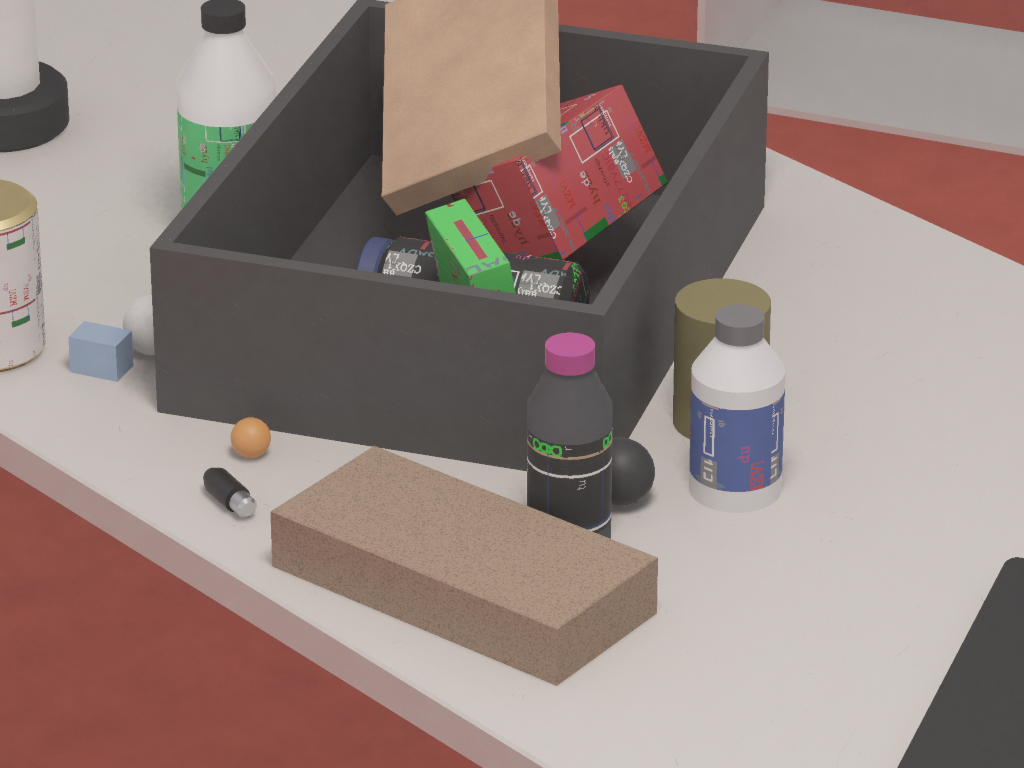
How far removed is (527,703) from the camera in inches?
99.97

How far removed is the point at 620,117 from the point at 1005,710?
1.996 feet

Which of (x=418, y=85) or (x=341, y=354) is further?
(x=418, y=85)

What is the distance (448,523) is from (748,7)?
2.20 m

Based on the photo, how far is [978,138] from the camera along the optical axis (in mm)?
4572

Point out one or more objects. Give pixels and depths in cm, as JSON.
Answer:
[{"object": "box", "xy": [465, 93], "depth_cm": 292.5}]

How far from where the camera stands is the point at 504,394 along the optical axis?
2747 millimetres

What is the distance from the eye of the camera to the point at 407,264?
113.46 inches

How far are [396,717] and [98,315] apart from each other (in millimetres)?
787

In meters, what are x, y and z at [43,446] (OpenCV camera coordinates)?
(-0.299, 0.040, 2.798)

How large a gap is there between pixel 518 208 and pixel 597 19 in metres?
1.99

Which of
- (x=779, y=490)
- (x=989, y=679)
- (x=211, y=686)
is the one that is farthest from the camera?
(x=211, y=686)

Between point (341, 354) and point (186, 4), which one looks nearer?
point (341, 354)

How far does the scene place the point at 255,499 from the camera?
107.87 inches

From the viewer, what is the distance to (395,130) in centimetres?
293.8

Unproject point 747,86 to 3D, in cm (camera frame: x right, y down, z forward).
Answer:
(16.0, -20.2, 298.2)

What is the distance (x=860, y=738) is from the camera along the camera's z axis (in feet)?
8.23

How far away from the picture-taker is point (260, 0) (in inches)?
133.65
